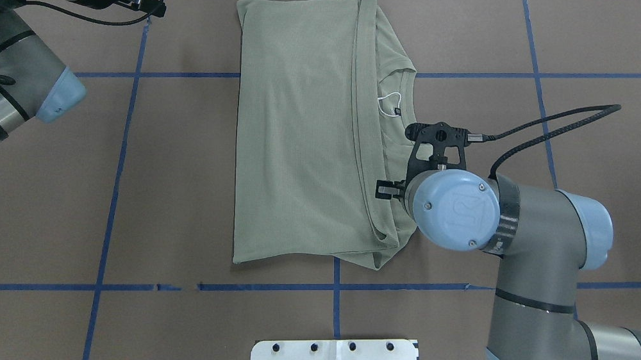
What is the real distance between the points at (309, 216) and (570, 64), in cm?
60.5
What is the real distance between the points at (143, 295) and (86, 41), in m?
0.530
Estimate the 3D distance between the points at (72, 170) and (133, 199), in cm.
13.4
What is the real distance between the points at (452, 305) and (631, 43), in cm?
65.5
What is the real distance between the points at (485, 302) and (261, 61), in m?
0.605
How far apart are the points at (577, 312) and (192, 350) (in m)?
0.635
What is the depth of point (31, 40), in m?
0.602
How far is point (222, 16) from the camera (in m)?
0.944
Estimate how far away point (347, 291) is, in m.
0.755
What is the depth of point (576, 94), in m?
0.892
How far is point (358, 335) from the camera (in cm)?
73.0
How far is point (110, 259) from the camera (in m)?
0.766
